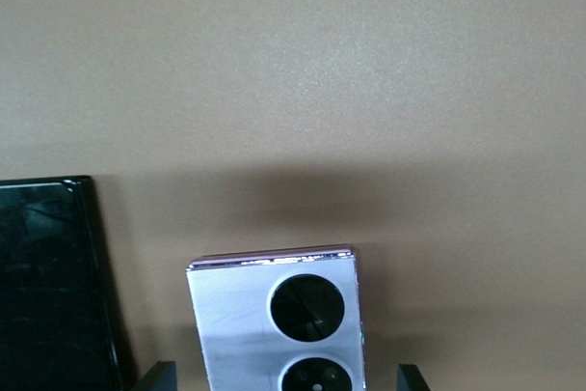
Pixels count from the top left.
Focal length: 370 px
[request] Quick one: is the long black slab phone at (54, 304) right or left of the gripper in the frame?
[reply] Left.
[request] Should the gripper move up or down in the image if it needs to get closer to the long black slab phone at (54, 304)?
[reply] Up.
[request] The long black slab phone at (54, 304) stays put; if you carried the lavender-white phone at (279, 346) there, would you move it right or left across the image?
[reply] Left.
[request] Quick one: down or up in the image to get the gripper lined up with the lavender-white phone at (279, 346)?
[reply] Up.
